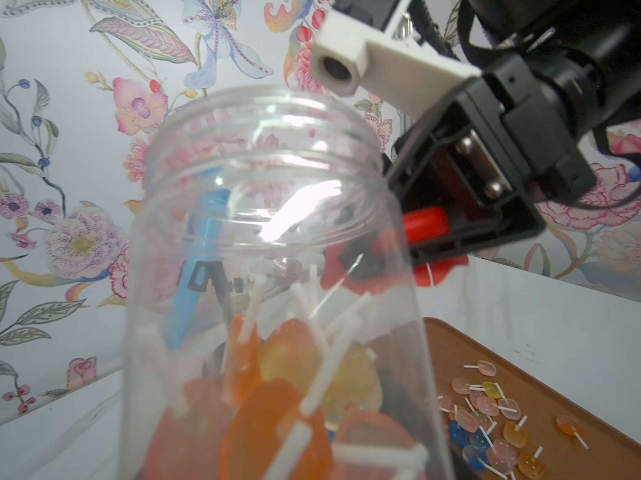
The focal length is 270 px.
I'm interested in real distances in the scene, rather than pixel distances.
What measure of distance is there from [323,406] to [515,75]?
0.770 ft

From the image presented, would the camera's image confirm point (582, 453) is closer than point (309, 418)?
No

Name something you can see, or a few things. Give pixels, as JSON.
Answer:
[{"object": "jar", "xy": [277, 249]}]

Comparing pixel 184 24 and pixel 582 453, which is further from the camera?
pixel 184 24

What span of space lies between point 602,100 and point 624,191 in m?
0.606

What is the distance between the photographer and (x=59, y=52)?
0.382 metres

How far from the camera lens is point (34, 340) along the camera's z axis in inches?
16.99

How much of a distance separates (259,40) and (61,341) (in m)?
0.663

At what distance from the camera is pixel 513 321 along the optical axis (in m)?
0.505

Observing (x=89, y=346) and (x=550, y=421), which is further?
(x=89, y=346)

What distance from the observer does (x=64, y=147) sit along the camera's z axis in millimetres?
406

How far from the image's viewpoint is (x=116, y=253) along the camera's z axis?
47.6cm

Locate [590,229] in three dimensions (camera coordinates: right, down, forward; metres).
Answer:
(0.573, -0.021, 0.609)

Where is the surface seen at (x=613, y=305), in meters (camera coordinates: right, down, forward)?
(0.524, 0.110, 0.519)

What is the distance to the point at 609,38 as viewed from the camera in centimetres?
14.0

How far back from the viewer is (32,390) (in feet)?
1.455

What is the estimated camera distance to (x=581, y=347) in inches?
17.41

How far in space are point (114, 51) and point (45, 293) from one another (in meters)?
0.397
